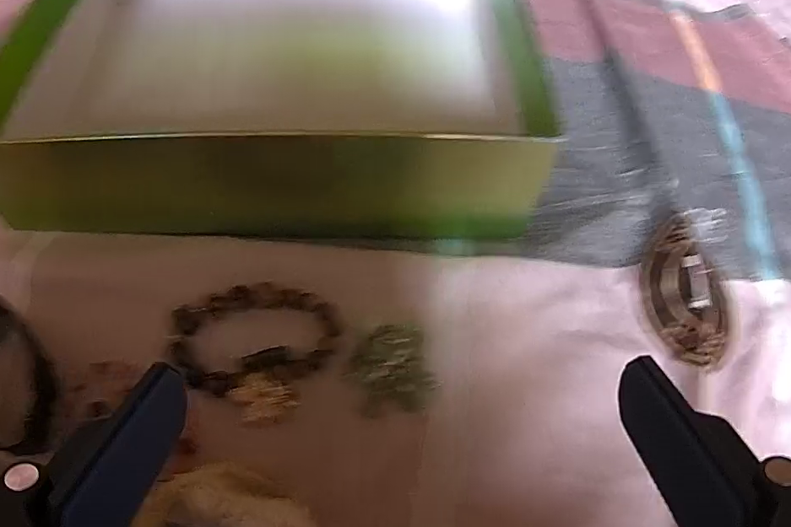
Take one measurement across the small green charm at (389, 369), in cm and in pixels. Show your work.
Physical span ≈ 3.5 cm
Edge pixels: (378, 326), (400, 408)
Apparent span = √((400 − 378)² + (408 − 326)²) = 85 px
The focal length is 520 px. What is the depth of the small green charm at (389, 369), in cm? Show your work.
Depth = focal length × physical span / apparent span = 520 × 3.5 / 85 = 21.4 cm
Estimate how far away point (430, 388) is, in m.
0.202
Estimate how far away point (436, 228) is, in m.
0.233
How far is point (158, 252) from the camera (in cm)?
22.4
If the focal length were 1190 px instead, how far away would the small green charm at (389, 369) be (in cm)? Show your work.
Depth = focal length × physical span / apparent span = 1190 × 3.5 / 85 = 49.0 cm
